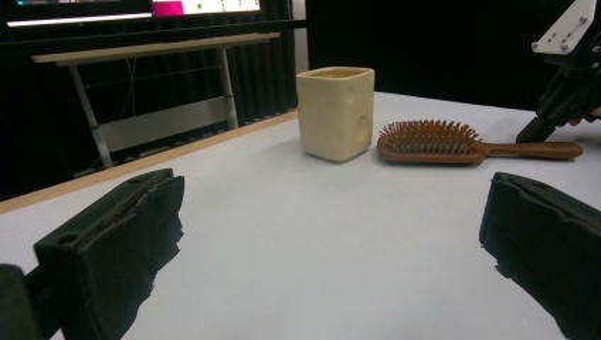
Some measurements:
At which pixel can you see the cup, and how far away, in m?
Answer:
column 336, row 111, 0.37 m
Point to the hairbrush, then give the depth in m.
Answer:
column 454, row 142, 0.37 m
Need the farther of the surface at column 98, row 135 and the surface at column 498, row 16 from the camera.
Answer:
surface at column 98, row 135
